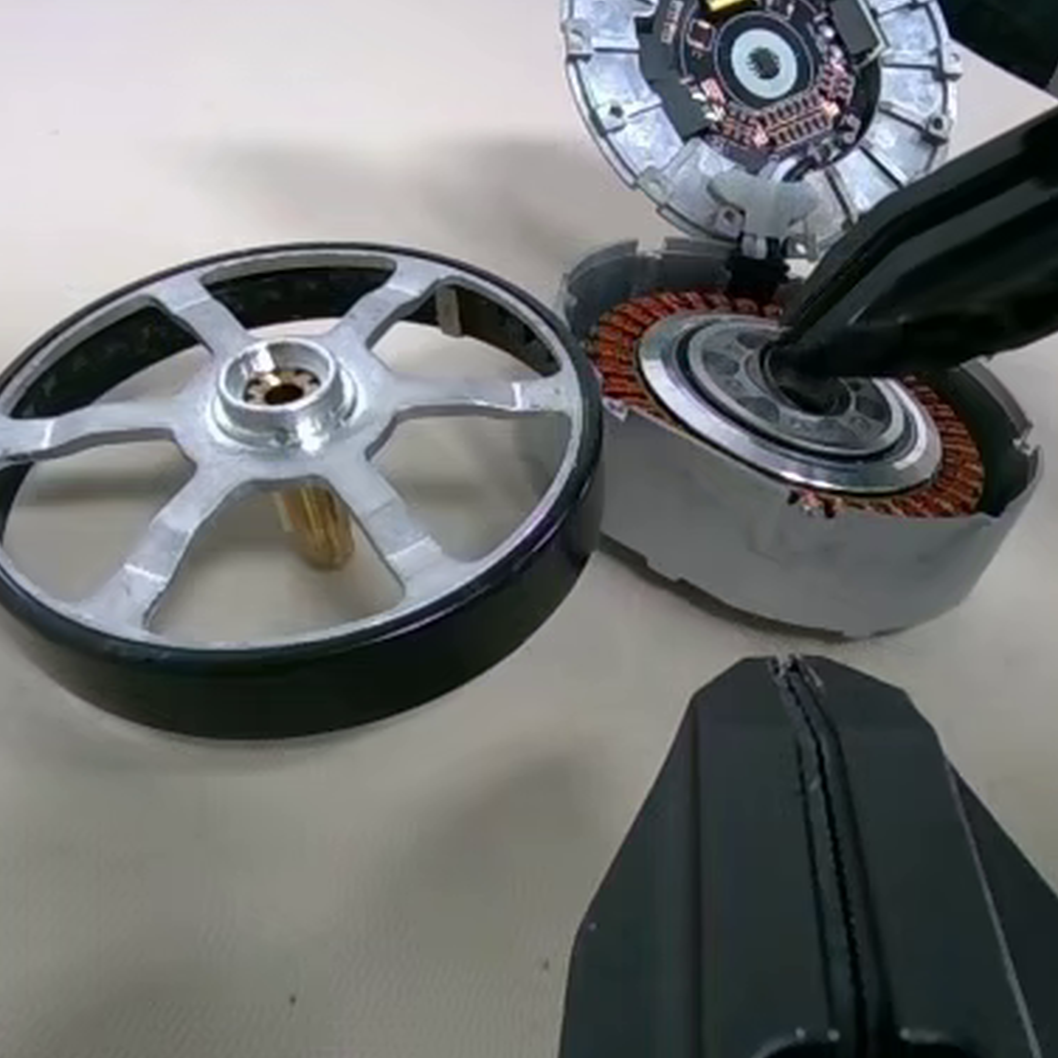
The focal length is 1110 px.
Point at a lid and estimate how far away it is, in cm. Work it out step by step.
Position in the image: (761, 63)
Opposite edges: (572, 88), (952, 88)
Size in pixels = 952 - 572 = 380 px
Real size ~ 7.5 cm
Depth = focal length * real size / size in pixels = 1110 * 7.5 / 380 = 21.9 cm
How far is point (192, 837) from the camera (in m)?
0.136
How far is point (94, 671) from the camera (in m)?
0.130
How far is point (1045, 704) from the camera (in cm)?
20.9
